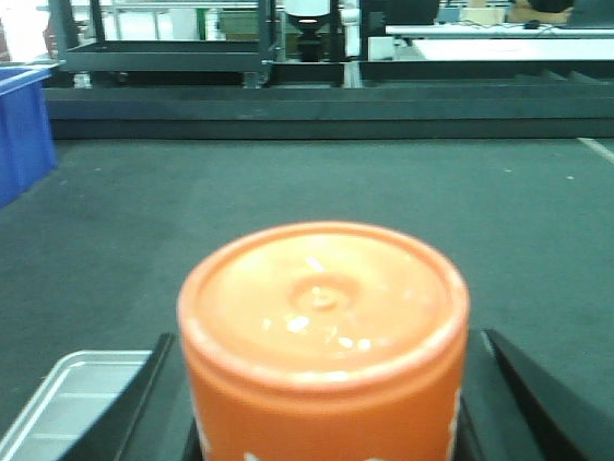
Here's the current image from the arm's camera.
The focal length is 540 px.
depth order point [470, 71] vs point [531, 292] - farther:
point [470, 71]
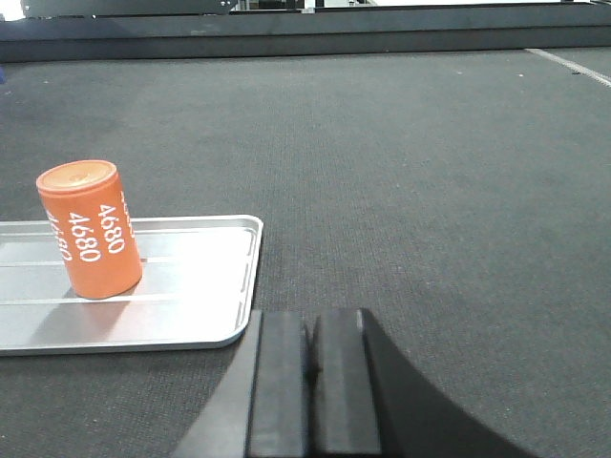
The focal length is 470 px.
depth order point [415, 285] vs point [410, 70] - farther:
point [410, 70]
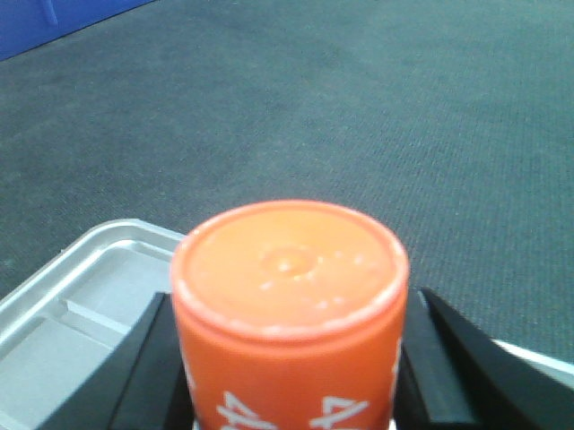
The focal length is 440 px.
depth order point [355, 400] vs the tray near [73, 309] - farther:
the tray near [73, 309]
